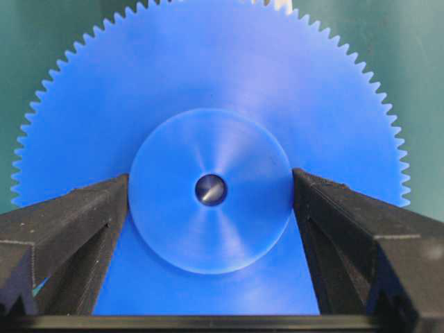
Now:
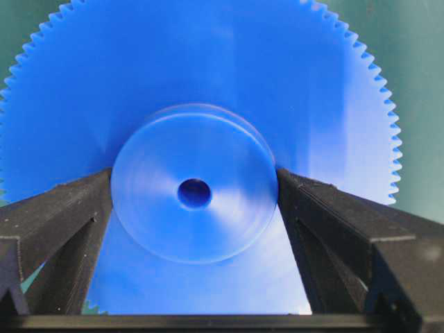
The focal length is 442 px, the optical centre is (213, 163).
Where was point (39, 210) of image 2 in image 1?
on the gripper
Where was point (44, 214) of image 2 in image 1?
on the gripper
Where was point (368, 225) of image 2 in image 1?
on the gripper
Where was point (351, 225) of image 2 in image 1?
on the gripper
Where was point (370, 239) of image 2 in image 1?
on the gripper
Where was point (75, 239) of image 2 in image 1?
on the gripper
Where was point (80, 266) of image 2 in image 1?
on the gripper
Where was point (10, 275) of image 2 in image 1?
on the gripper
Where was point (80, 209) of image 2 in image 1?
on the gripper
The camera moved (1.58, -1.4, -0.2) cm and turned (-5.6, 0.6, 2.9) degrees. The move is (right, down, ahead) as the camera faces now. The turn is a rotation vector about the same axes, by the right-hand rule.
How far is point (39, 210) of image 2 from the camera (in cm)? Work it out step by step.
Same point in image 1: it moves with the camera, so can't triangulate
Depth ≈ 11.3 cm
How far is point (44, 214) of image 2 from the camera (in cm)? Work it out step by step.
Same point in image 1: it moves with the camera, so can't triangulate
Depth ≈ 11.0 cm
